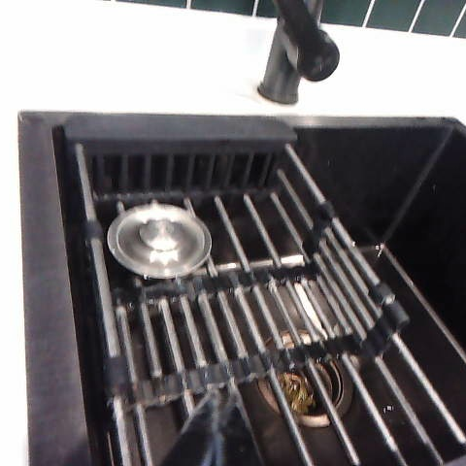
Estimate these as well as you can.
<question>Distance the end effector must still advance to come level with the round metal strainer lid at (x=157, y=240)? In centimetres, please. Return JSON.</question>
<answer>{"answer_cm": 25.4}</answer>
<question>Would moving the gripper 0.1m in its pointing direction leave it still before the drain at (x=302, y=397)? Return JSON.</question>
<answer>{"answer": true}</answer>
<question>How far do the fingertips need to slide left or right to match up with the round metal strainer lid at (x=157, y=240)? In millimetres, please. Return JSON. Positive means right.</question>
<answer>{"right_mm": -84}</answer>
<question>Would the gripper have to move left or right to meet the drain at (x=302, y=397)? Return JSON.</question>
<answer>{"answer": "right"}</answer>
